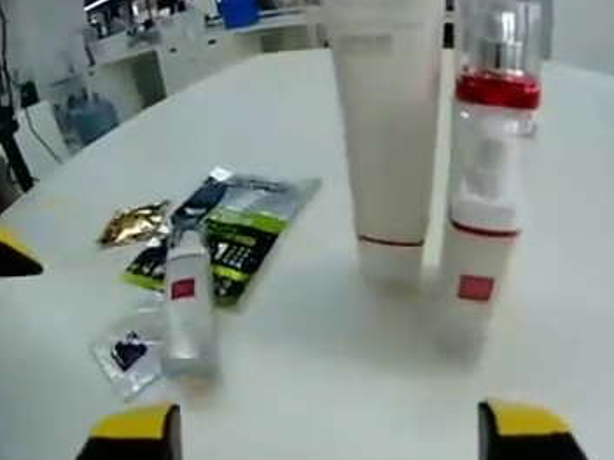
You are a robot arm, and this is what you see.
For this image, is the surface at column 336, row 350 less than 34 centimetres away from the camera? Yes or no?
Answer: Yes.
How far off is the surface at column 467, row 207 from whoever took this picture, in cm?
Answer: 12.4 centimetres.
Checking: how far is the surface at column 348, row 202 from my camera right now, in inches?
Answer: 11.8 inches.
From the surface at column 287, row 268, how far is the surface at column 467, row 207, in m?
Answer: 0.145 metres.
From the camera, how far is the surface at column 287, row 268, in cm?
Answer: 24.5 centimetres.
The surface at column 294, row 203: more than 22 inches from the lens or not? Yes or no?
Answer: No.
